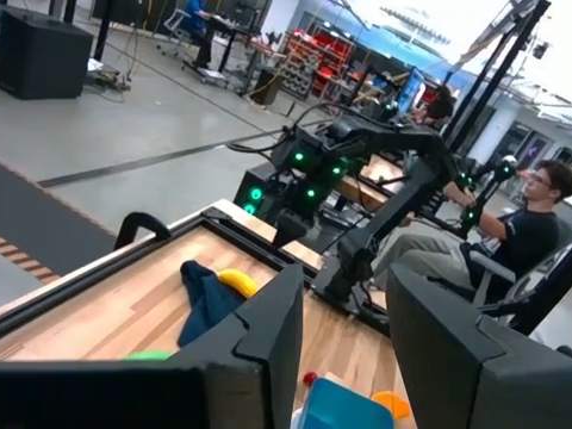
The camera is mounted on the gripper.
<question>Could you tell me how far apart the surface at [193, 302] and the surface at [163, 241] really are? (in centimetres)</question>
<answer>17.3 centimetres or so.</answer>
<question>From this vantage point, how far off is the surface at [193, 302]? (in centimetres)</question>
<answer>Depth: 71.9 centimetres.</answer>
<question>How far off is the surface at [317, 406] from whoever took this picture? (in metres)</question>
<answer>Depth: 0.565 metres.</answer>
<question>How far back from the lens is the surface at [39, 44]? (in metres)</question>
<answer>Estimated at 3.034 metres.</answer>
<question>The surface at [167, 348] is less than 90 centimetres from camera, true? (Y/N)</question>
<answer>Y.</answer>
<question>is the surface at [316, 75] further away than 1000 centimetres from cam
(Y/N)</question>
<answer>N.</answer>
